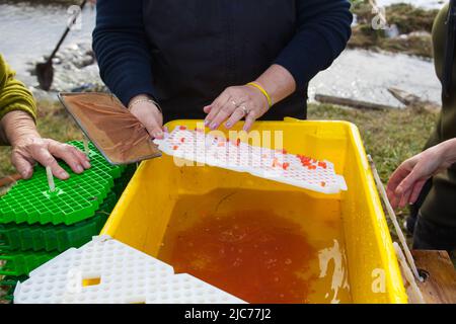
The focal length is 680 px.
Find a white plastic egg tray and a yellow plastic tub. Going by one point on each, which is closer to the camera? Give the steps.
White plastic egg tray: at (114, 278), depth ≈ 101.3 cm
Yellow plastic tub: at (302, 207), depth ≈ 143.1 cm
Comparison: 101.3 < 143.1
Closer: white plastic egg tray
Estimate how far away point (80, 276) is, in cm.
101.6
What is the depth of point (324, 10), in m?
1.454
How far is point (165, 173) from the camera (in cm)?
143.3
